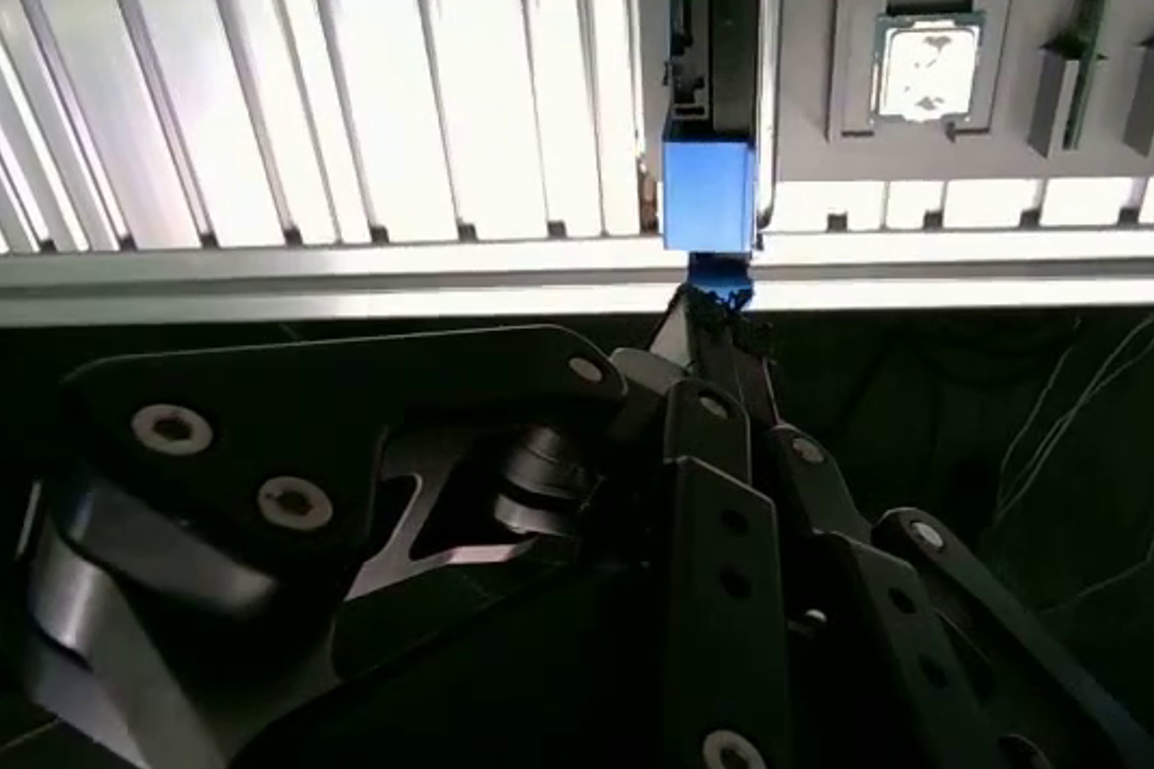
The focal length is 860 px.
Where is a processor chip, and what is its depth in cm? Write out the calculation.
Location: (928, 65)
Endpoints: (927, 18), (927, 122)
Apparent span = 122 - 18 = 104 px
Physical span ≈ 3.5 cm
Depth = focal length * physical span / apparent span = 860 * 3.5 / 104 = 28.9 cm
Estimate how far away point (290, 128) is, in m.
0.352
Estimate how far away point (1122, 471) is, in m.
1.418
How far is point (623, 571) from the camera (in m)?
0.091
